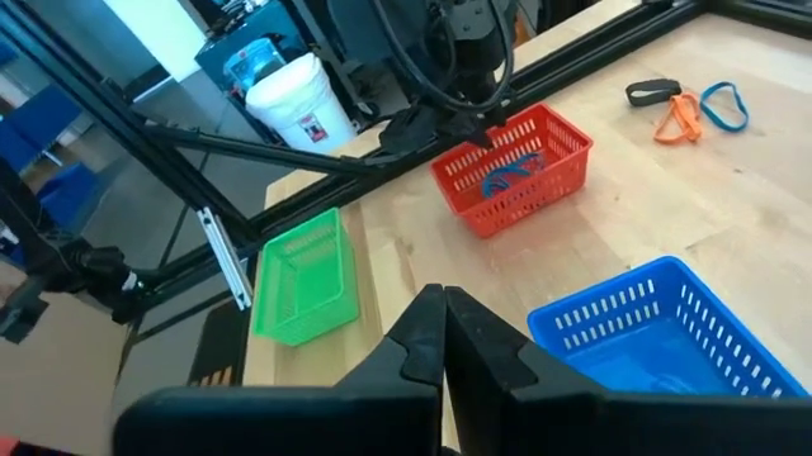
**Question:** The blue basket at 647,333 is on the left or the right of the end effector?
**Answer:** Right.

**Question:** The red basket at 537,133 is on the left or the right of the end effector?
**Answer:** Right.

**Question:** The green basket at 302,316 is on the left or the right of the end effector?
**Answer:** Left.

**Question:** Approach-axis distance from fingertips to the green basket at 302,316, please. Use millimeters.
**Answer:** 273 millimeters.

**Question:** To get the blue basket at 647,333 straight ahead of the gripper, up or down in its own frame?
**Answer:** Down.

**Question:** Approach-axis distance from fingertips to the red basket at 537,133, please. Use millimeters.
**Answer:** 407 millimeters.

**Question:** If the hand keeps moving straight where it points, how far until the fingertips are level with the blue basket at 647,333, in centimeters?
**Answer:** 16.8 centimeters.

